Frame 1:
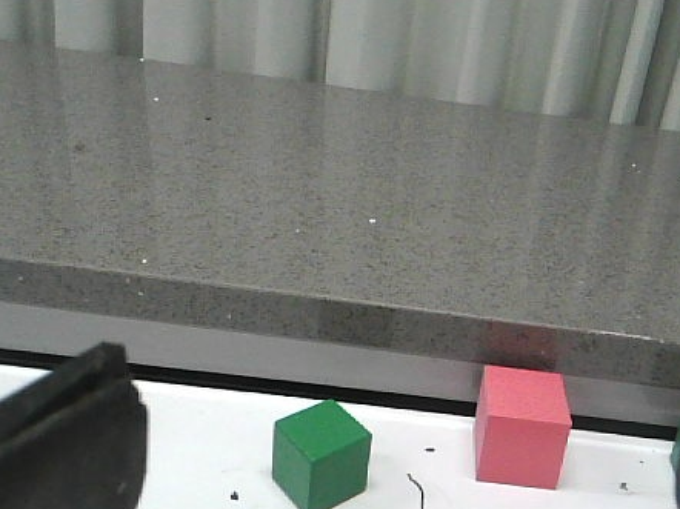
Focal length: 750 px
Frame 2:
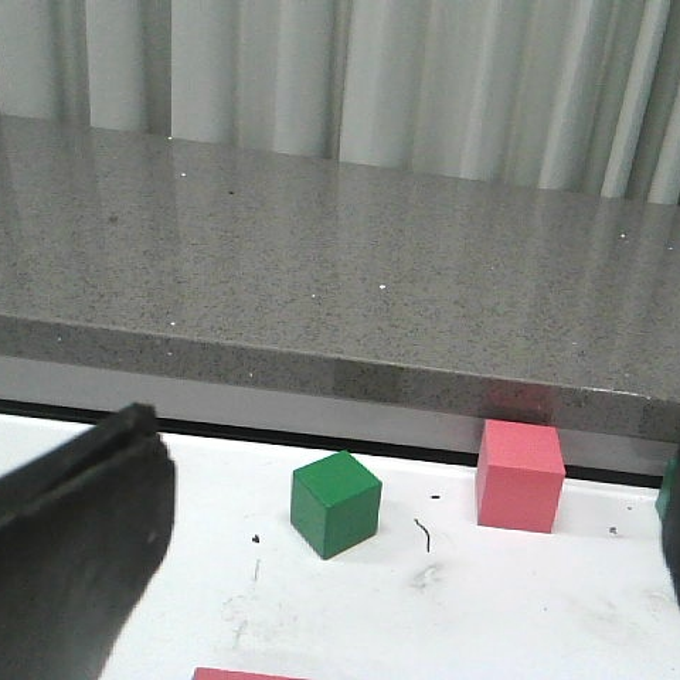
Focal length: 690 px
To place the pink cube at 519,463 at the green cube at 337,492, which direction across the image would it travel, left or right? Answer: left
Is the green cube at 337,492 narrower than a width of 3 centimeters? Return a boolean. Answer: False
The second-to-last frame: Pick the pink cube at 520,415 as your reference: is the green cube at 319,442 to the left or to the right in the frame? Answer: left
